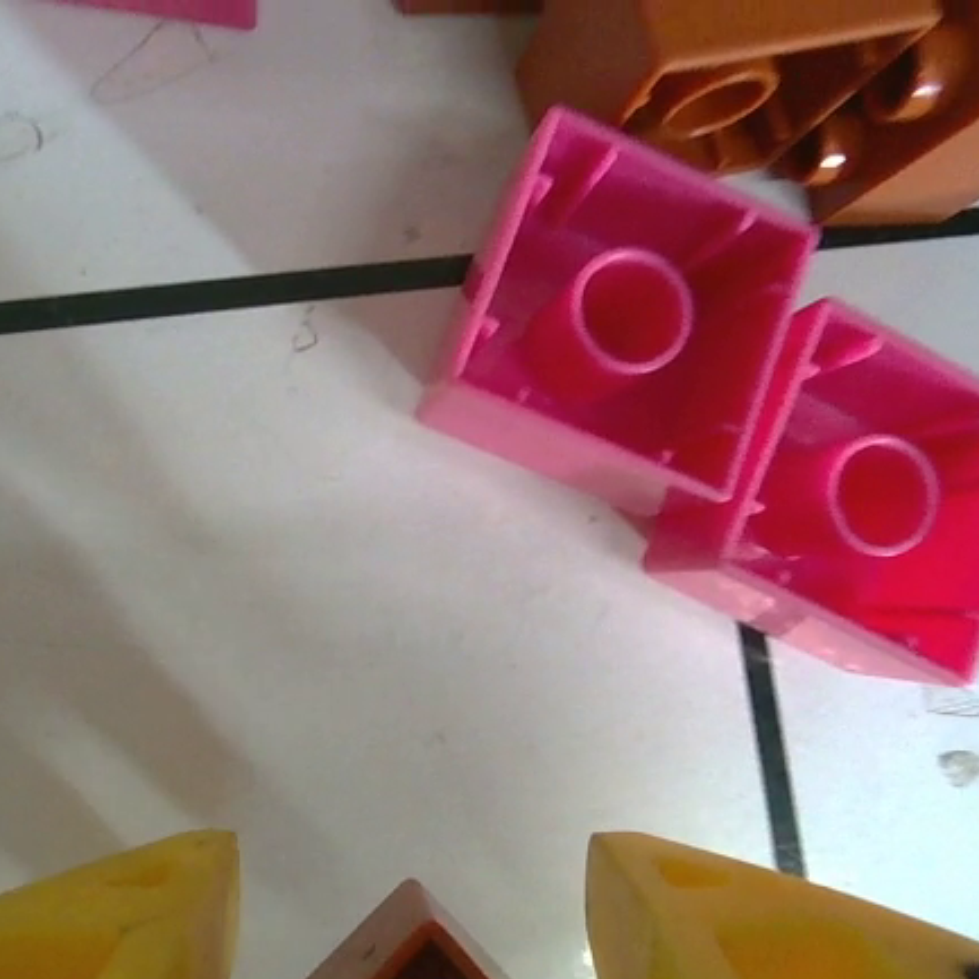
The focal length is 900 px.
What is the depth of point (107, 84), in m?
0.107
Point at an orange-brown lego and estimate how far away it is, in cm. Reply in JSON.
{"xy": [717, 80], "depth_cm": 9.1}
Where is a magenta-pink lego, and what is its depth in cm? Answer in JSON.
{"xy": [631, 283], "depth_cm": 9.5}
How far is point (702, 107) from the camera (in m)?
0.101
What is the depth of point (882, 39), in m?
0.093
